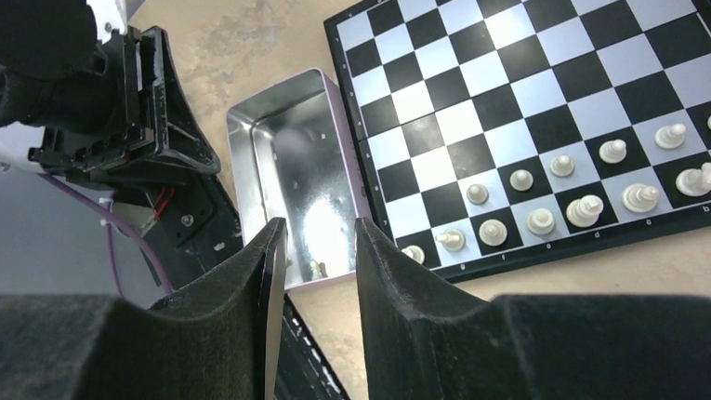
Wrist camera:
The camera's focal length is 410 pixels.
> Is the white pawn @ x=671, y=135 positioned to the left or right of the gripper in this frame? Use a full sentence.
The side of the gripper that the white pawn @ x=671, y=135 is on is the right.
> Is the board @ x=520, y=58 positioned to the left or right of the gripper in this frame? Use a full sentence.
The side of the gripper that the board @ x=520, y=58 is on is the right.
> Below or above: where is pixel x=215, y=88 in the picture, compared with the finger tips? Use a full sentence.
In the picture, pixel x=215, y=88 is above the finger tips.
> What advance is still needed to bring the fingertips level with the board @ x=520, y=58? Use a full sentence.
Ignoring sideways offset, the board @ x=520, y=58 is ahead of the fingertips along the approach axis by 7.9 in.
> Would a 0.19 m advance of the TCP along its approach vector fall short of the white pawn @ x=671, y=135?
Nope.
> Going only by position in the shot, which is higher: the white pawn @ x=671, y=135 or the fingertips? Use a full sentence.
The white pawn @ x=671, y=135 is higher in the shot.
